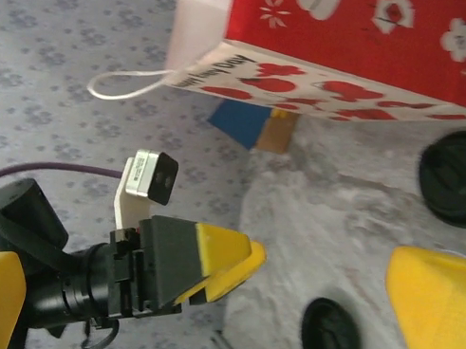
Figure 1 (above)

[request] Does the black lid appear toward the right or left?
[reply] right
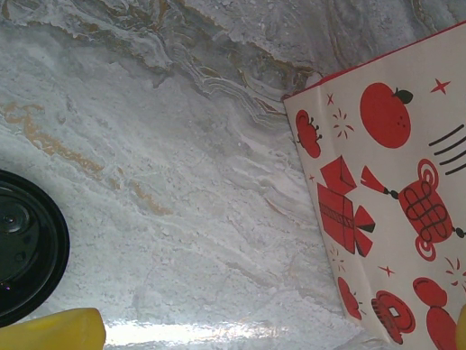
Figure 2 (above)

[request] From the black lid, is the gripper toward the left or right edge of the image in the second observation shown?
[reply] right
